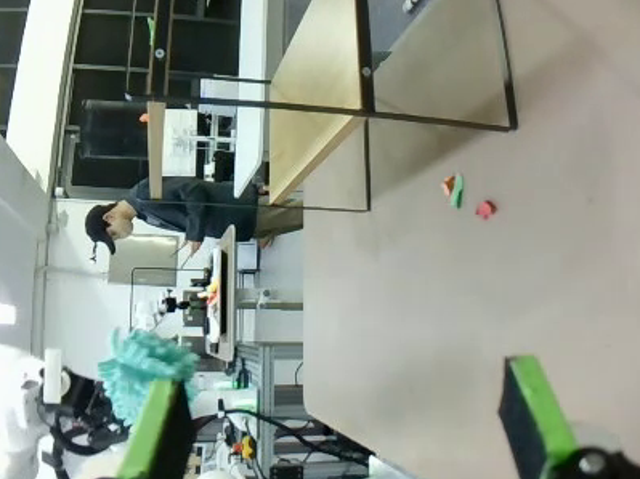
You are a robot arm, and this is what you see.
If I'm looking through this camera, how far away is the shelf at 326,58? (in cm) 58.2
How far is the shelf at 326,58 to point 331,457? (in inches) 87.4
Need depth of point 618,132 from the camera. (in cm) 40.6
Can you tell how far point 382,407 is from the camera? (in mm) 809
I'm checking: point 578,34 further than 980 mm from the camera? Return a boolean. false
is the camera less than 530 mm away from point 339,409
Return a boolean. false
